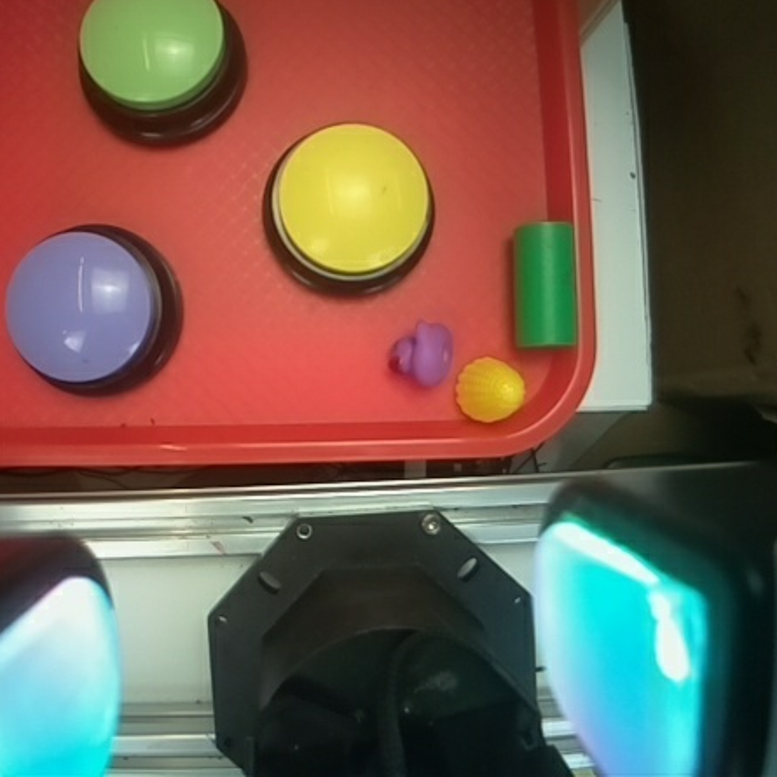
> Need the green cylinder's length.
~2.4 inches.
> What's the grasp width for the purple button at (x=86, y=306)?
~2.9 inches.
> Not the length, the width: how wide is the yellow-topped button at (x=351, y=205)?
~2.9 inches.
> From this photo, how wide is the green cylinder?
~1.1 inches.
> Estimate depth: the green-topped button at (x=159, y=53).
~10.7 inches.
